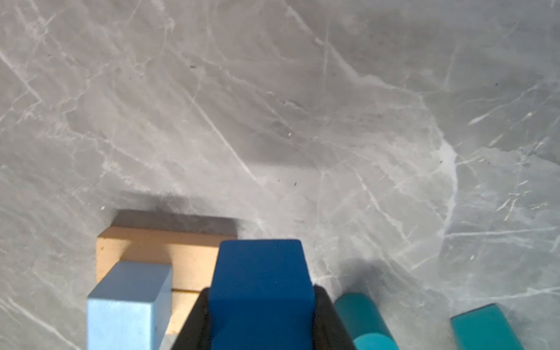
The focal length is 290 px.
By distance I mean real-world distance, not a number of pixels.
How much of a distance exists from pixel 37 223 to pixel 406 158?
21.7 centimetres

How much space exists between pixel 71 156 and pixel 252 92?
0.355ft

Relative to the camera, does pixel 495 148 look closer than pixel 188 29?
No

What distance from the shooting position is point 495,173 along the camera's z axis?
0.17m

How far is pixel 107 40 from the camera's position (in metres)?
0.15

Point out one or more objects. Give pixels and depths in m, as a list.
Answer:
- dark blue cube [259,311]: 0.088 m

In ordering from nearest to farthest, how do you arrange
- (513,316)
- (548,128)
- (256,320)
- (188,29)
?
(256,320) < (188,29) < (548,128) < (513,316)

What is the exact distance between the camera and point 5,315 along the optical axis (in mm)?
181

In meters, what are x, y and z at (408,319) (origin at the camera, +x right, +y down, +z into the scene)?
(0.077, 0.080, 0.194)

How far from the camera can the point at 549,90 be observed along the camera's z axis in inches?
6.52

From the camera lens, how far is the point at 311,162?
168mm

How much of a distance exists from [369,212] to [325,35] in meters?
0.10

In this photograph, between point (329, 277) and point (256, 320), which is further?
point (329, 277)

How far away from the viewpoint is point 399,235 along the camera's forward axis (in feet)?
0.59

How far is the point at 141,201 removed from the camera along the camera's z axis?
168mm

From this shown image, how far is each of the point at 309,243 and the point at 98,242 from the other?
0.384 feet

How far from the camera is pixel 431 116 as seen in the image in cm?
16.5

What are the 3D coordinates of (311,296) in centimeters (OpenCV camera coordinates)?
(0.9, 3.2, 8.9)
